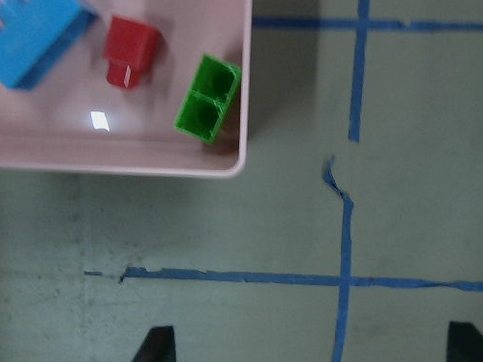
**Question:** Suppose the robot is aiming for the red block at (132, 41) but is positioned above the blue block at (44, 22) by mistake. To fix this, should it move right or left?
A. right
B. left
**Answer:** A.

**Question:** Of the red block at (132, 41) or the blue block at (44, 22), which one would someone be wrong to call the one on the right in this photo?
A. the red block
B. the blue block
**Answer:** B.

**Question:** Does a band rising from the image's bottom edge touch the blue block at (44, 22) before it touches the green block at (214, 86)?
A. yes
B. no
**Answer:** B.

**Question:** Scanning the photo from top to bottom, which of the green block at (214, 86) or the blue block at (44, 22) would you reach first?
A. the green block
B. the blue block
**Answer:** B.

